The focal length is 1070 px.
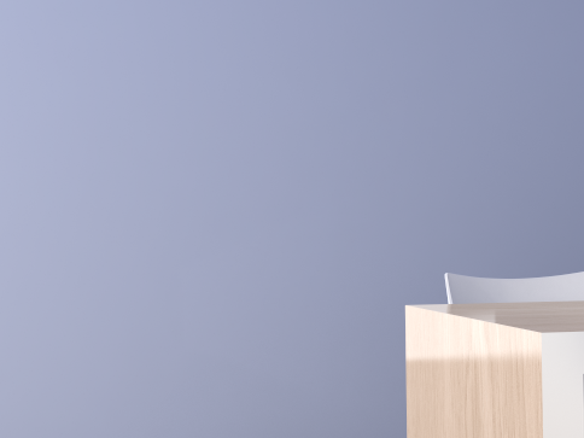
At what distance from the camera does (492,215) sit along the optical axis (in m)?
4.43

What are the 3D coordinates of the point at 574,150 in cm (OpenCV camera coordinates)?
(121, -29, 448)

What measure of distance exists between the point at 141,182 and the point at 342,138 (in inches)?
32.1

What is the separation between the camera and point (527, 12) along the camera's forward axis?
4.48 m

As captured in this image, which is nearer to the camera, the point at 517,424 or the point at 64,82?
the point at 517,424

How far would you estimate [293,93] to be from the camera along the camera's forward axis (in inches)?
172

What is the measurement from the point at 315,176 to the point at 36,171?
1074 mm

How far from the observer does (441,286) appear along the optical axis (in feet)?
14.4

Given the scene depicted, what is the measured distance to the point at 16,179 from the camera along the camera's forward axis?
4229 millimetres

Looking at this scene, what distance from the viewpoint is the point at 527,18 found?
448cm

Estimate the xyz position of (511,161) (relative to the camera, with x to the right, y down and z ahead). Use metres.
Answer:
(0.92, -0.24, 4.45)

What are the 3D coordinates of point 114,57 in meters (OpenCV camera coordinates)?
(-0.69, -0.63, 4.29)

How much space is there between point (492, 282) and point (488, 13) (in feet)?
6.06

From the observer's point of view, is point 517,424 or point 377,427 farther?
point 377,427

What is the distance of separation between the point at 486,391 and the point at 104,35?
2.78 meters

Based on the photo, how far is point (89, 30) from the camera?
428cm

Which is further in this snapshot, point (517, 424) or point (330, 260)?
point (330, 260)

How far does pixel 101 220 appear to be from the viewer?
14.0 feet

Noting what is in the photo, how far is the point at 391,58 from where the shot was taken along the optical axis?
14.4 feet

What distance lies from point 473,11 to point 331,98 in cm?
72

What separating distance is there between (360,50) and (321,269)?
0.91 m
